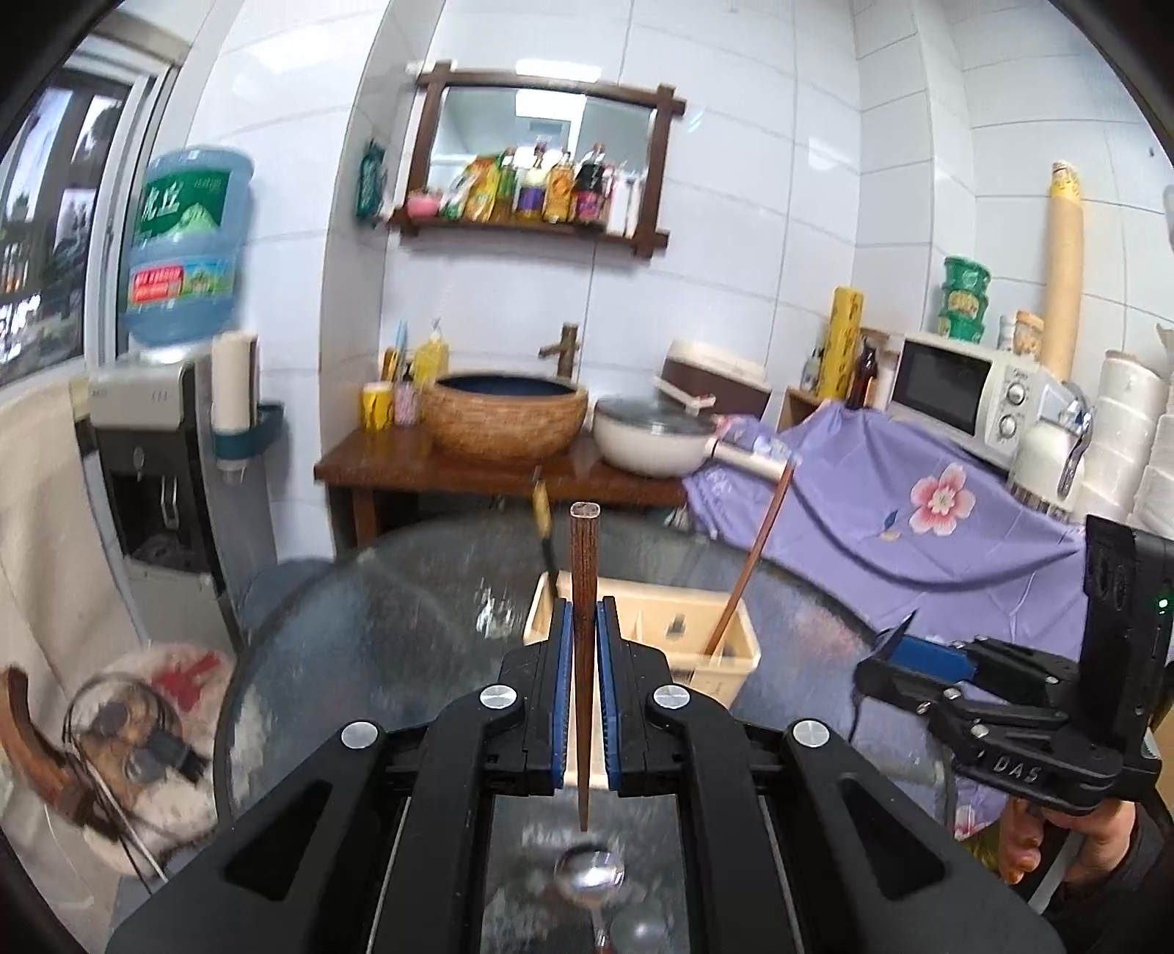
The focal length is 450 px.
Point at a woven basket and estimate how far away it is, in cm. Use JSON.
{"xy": [470, 425], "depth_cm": 86.5}
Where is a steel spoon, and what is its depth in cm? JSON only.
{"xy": [588, 872], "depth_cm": 22.7}
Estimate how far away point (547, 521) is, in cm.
29.6
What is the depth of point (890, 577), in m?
0.73
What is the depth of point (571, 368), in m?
1.18
